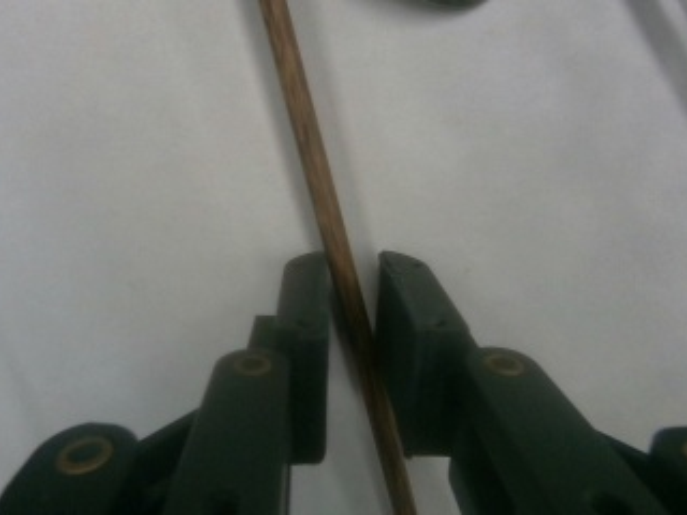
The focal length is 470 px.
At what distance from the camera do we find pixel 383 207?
11.5 centimetres

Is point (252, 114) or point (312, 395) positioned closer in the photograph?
point (312, 395)

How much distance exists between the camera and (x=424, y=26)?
0.388ft

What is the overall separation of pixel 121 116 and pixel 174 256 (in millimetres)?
37

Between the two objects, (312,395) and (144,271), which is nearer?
(312,395)

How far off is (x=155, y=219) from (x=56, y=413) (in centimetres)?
5.3

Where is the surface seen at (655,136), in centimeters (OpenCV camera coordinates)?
(7.7, -3.0, 12.1)

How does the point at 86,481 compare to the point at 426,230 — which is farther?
the point at 426,230

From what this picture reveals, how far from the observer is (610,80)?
12.1cm

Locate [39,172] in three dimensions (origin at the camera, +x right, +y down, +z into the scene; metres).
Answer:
(-0.075, -0.021, 0.110)

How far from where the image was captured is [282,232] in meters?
0.113

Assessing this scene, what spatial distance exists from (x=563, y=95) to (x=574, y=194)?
0.025m

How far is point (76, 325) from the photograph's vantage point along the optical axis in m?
0.109

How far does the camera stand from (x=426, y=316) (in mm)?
75

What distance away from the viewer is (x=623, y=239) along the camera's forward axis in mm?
119

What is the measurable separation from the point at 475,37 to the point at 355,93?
0.033m

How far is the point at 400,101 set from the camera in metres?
0.117
